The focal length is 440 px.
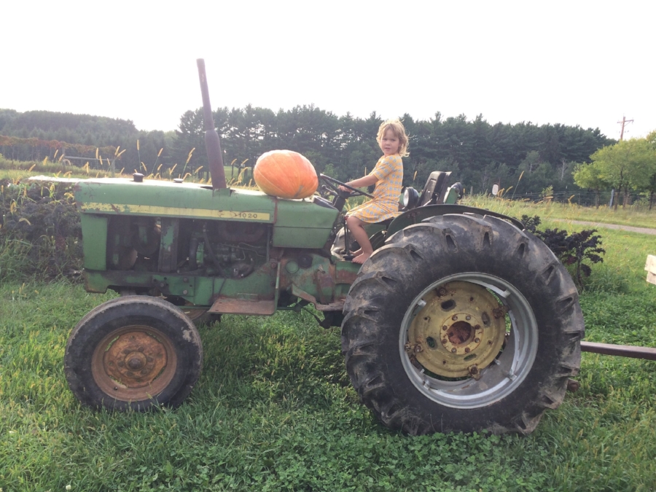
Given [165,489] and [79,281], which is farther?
[79,281]

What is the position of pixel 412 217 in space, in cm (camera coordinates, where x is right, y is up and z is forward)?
(62, 21, 320)

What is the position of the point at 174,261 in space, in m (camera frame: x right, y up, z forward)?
(-1.08, -0.11, 3.08)

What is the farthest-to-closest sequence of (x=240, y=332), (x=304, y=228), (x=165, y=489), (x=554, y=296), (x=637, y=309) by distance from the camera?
(x=637, y=309) → (x=240, y=332) → (x=304, y=228) → (x=554, y=296) → (x=165, y=489)

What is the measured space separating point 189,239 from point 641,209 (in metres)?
28.6

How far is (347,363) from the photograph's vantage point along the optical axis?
2486 mm

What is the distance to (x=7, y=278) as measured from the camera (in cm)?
500

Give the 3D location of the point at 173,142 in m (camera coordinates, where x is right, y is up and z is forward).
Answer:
(-11.44, 7.68, 32.38)

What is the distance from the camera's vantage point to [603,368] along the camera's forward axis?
344cm

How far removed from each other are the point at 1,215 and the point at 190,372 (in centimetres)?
434

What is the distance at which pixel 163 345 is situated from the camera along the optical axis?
2684 mm

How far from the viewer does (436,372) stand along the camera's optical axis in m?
2.75

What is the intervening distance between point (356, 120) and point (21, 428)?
2859 cm

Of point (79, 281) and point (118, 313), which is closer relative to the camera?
point (118, 313)

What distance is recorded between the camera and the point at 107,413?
99.5 inches

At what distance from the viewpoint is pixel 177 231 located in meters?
3.01

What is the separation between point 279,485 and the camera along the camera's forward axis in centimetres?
206

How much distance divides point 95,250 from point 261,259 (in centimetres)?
112

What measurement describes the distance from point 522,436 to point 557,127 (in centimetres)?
3960

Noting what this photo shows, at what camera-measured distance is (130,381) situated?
2.67m

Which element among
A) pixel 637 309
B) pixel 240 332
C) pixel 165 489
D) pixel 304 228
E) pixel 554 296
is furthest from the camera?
pixel 637 309

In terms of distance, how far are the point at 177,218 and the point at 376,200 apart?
1.55 m

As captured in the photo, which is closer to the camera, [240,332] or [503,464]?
[503,464]
